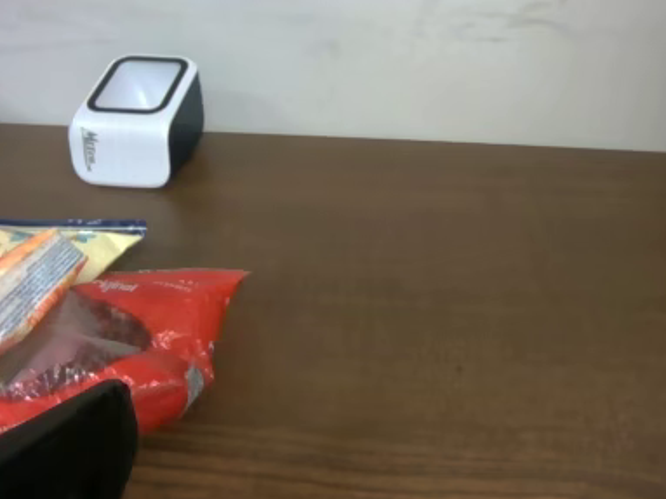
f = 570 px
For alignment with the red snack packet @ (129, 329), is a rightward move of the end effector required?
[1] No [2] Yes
[1]

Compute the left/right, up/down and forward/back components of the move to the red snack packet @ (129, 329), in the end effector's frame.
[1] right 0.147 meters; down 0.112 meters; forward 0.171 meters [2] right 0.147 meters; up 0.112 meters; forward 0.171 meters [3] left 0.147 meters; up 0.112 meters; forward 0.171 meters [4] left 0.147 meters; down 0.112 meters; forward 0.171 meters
[4]

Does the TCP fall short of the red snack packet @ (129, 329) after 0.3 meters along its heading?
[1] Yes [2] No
[2]

